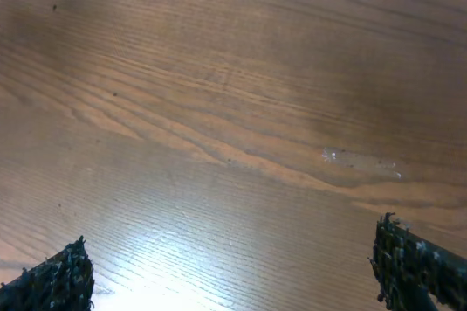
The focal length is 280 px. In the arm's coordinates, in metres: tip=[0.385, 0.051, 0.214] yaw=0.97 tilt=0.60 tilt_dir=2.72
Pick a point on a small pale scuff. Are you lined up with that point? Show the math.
Small pale scuff: pixel (360, 159)
Where the gripper would land if it went straight down: (246, 218)
Error right in the picture ≈ 0.123 m
Error up in the picture ≈ 0.064 m
Picture right, in the arm's axes = (cos(yaw), sin(yaw)) = (cos(0.97), sin(0.97)) = (0.565, 0.825)
Picture up, in the arm's axes = (-sin(yaw), cos(yaw)) = (-0.825, 0.565)
Move = error right · picture right + error up · picture up = 0.123 · (0.565, 0.825) + 0.064 · (-0.825, 0.565) = (0.017, 0.138) m
Target = tip + move = (0.385, 0.051) + (0.017, 0.138) = (0.402, 0.189) m
Distance to move = √(0.017² + 0.138²) = 0.139 m
Lined up (within 0.02 m)? 0.139 ≥ 0.02, so no
